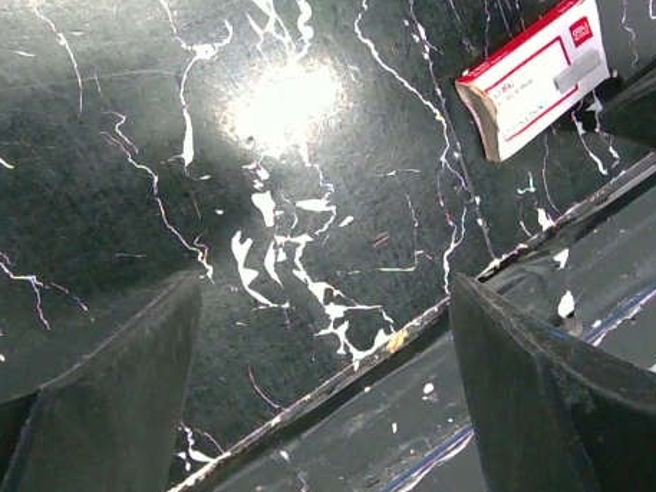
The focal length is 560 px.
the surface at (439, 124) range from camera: 234mm
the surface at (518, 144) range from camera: 239mm
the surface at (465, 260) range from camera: 264mm
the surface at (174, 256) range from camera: 207mm
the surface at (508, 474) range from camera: 102mm
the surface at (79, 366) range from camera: 85mm
